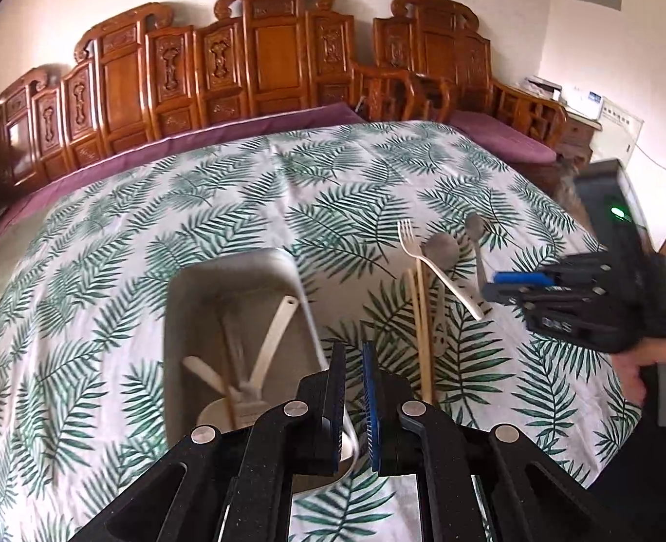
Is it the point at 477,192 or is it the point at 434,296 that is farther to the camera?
the point at 477,192

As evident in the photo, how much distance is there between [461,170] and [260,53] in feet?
3.44

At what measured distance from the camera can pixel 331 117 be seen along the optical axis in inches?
42.82

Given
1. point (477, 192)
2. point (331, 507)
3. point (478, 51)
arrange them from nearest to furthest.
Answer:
1. point (331, 507)
2. point (477, 192)
3. point (478, 51)

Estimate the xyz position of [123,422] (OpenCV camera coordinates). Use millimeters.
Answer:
(-197, 137, 200)

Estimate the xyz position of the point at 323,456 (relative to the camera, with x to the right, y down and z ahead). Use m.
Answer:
(-0.003, 0.049, 0.068)

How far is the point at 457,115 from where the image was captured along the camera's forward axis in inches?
46.03

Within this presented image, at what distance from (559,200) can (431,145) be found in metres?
1.32

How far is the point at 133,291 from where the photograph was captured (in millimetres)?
313

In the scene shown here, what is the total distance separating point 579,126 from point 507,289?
1659mm

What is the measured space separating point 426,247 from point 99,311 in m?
0.42

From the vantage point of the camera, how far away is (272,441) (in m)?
0.07

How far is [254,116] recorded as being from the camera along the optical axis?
1160 mm

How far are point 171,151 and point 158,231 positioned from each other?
0.74 m

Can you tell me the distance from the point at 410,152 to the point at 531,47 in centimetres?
178.2

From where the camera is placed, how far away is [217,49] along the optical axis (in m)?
0.95

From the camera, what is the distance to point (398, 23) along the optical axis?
1051 millimetres

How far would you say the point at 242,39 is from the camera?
0.96m

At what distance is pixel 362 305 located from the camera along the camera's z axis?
30.1 cm

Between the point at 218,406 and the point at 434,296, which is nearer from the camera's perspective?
the point at 218,406

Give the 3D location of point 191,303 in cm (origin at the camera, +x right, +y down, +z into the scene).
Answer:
(-14.1, 3.2, 27.3)

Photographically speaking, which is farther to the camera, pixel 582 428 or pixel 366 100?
pixel 366 100

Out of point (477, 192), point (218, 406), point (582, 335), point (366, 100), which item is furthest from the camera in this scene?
point (366, 100)
